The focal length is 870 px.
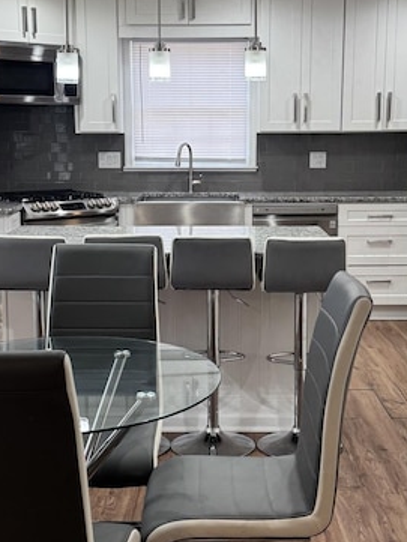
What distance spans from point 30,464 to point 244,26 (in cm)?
514

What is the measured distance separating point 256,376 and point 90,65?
10.2 feet

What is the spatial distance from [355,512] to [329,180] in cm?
388

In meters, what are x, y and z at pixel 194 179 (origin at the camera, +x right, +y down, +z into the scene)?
(-0.07, -0.71, 6.70)

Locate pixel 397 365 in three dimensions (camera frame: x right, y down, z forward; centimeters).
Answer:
(116, 56, 518)

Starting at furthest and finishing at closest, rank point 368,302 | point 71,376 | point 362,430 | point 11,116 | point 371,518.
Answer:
point 11,116 > point 362,430 > point 371,518 > point 368,302 > point 71,376

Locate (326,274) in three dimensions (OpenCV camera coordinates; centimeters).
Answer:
(51, 1, 361)

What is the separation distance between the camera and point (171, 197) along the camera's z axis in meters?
6.35

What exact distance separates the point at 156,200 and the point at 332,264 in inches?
114

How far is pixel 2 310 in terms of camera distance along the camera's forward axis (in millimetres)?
4039

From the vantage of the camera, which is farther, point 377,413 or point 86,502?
point 377,413

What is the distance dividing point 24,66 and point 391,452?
3744mm

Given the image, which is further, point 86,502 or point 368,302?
point 368,302

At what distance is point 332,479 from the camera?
83.0 inches

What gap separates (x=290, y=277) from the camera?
143 inches

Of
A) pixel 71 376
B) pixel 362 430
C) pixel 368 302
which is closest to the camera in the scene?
pixel 71 376

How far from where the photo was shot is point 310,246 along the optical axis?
3.61 meters

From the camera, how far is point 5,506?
1.64 metres

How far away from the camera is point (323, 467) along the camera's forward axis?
2100mm

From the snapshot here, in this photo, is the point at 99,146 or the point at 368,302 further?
the point at 99,146

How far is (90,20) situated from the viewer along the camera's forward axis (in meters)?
6.23

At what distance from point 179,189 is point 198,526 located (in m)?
4.75

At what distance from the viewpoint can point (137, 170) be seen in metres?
6.64
